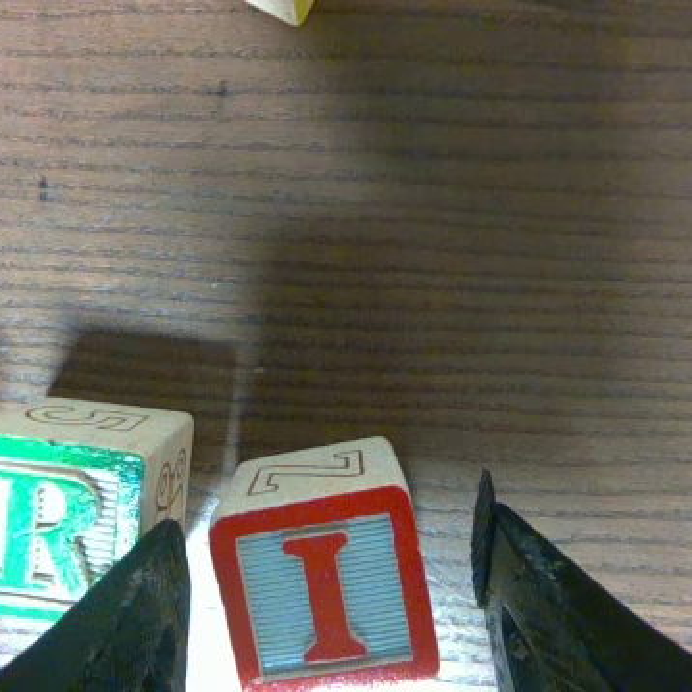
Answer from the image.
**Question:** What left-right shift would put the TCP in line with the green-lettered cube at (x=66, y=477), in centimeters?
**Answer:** Left 4 cm.

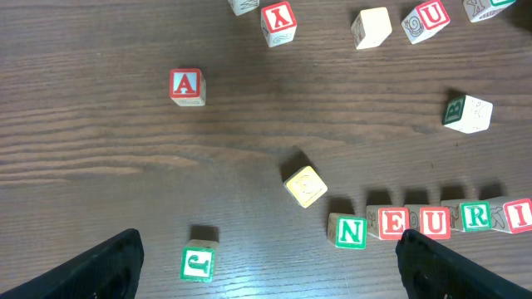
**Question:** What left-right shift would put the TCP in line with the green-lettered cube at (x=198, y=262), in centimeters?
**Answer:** Left 6 cm.

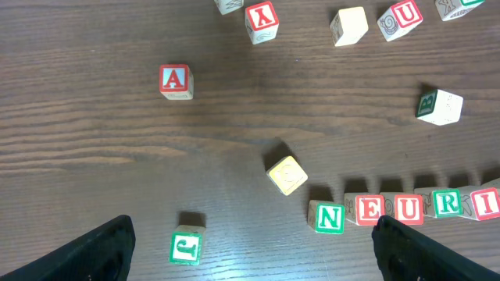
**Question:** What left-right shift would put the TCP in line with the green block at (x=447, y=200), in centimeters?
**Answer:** Right 20 cm.

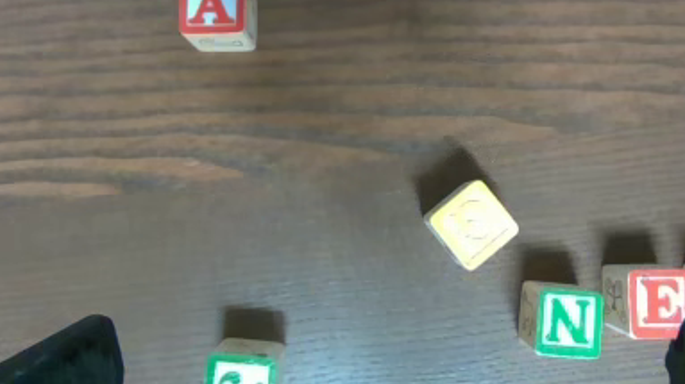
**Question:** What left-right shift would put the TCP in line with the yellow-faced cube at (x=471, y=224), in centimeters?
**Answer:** Right 4 cm.

